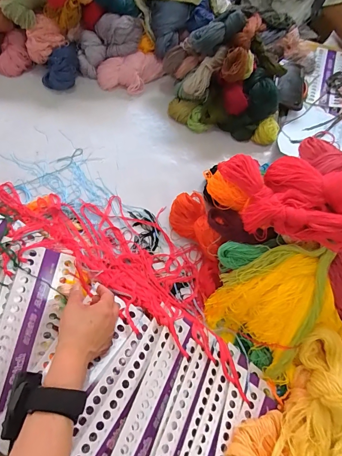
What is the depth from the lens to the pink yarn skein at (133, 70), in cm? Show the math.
Opposite edges: (97, 82), (162, 66)
True span across the line of sight: about 16.9 cm
Span in the image = sqrt((162 - 97)^2 + (82 - 66)^2) = 67 px
Focal length: about 310 px
Depth = focal length * true span / span in the image = 310 * 16.9 / 67 = 78.2 cm
